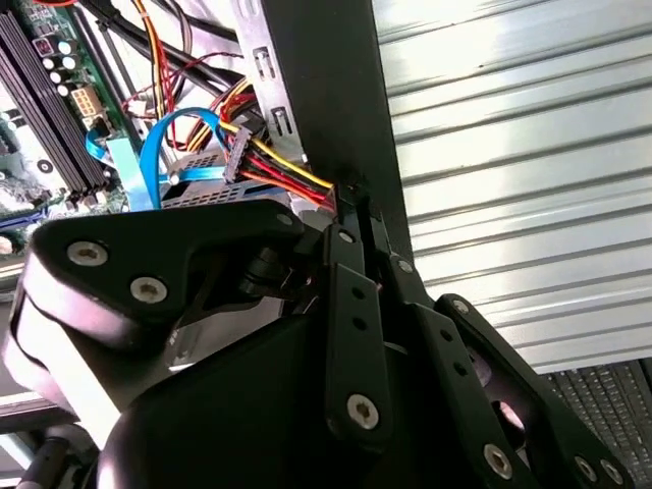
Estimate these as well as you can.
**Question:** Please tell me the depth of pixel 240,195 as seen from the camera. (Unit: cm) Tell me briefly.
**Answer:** Estimated at 23.8 centimetres.

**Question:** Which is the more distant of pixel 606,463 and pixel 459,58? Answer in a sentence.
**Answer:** Pixel 459,58 is more distant.

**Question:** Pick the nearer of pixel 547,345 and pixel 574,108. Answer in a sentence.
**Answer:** Pixel 574,108 sits closer.

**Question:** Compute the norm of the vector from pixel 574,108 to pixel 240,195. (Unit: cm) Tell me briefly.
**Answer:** Straight line: 28.0 centimetres.

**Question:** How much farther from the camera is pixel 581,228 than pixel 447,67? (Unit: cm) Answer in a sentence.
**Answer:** Pixel 581,228 sits 7.9 centimetres further back.

